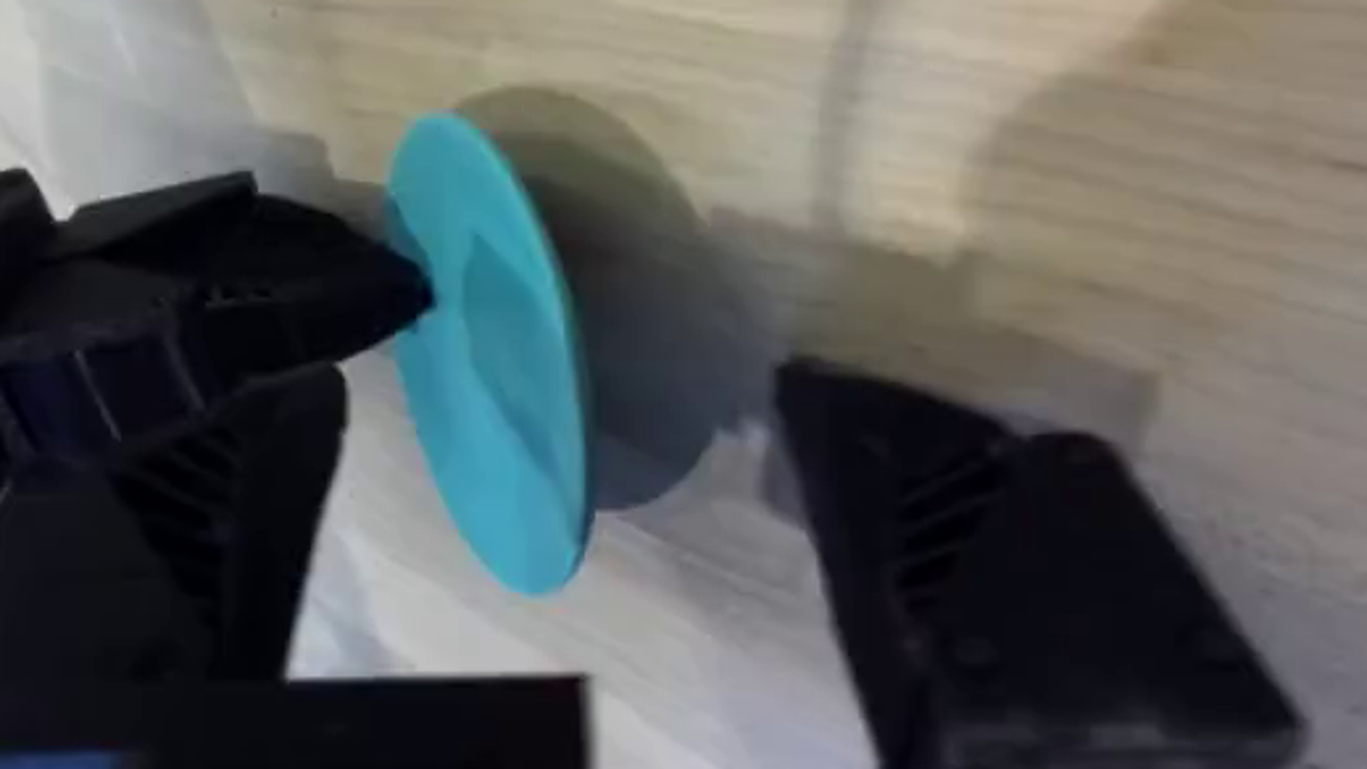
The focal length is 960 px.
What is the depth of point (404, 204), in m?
0.25
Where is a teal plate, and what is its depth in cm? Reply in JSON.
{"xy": [485, 354], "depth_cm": 23.2}
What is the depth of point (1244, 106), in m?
0.14
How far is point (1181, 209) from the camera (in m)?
0.15
